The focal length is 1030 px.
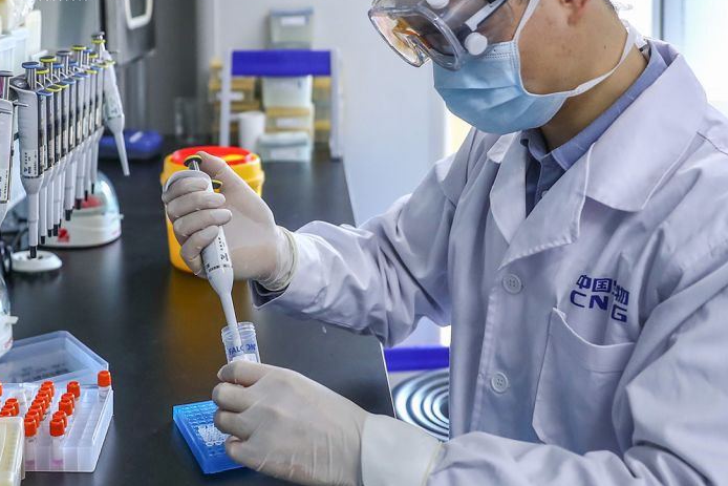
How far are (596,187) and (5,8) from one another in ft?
3.49

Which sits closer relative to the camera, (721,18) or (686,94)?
(686,94)

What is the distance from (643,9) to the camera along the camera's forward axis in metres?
4.37

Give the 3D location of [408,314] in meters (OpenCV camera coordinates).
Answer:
(0.07, 0.11, 1.69)

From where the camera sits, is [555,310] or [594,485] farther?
[555,310]

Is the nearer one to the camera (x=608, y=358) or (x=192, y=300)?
(x=608, y=358)

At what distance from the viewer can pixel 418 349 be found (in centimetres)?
275

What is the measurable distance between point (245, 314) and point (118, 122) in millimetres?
439

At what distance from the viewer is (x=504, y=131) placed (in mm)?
1366

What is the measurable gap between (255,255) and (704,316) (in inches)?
26.7

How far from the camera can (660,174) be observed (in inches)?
49.3

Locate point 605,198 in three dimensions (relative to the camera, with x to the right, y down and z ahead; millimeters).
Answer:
(283, -53, 1246)

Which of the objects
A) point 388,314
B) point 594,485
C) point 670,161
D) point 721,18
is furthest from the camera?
point 721,18

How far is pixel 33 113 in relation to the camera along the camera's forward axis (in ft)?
4.61

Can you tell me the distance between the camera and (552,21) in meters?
1.29

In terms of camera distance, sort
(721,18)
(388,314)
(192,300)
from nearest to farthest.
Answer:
1. (388,314)
2. (192,300)
3. (721,18)

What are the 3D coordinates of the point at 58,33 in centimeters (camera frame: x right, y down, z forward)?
(-81, -55, 263)

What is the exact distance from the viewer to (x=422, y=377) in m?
2.57

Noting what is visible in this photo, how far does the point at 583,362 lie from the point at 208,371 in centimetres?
66

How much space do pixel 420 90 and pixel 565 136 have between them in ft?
7.73

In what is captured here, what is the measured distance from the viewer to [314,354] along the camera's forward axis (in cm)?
176

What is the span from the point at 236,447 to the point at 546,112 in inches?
22.4

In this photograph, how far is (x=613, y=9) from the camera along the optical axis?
135 cm
